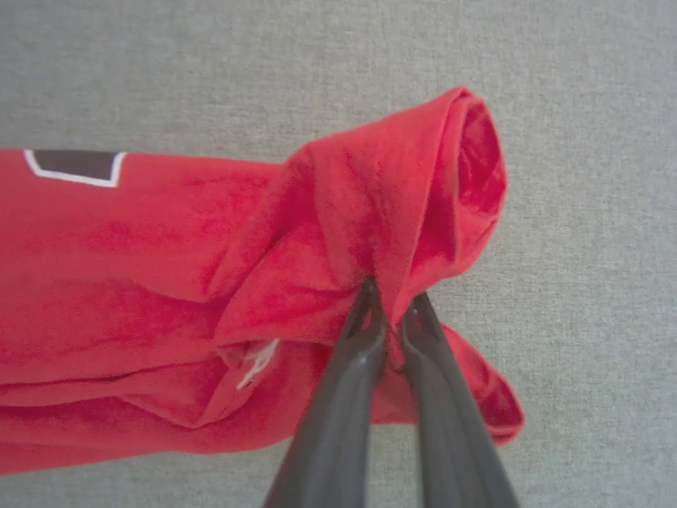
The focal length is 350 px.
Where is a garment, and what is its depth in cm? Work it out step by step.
Position in the image: (144, 277)
Edge pixels: (196, 158), (231, 451)
Size in the image = √((231 - 196)² + (451 - 158)²) = 295 px
Actual size ≈ 10.7 cm
Depth = focal length · actual size / size in the image = 350 · 10.7 / 295 = 12.7 cm
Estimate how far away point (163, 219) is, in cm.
12.4
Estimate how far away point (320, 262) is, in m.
0.099
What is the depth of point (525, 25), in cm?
16.3
